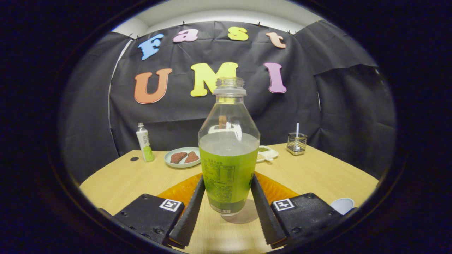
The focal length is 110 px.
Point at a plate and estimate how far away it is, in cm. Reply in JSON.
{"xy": [179, 165], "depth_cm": 39.7}
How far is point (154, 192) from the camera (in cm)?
22.8
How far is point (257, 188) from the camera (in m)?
0.103
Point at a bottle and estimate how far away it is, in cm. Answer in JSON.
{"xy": [228, 134], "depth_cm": 9.9}
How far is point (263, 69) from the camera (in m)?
0.710
